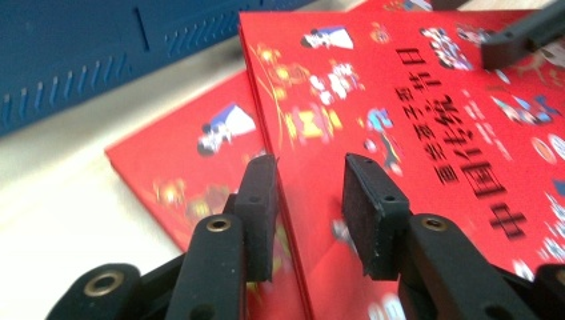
Q1. Measure the straight-line distance from point <41, 203> to the top red book seen at <400, 132>. I need it in centimeters.
A1. 15.6

Q2. Say how far point <432, 172> is from point <65, 162>. I need it in centimeters.
A2. 16.0

Q3. I need the actual distance from point <413, 156> to point <203, 251>, not the on-screen one. I need it in centimeters.
A3. 8.9

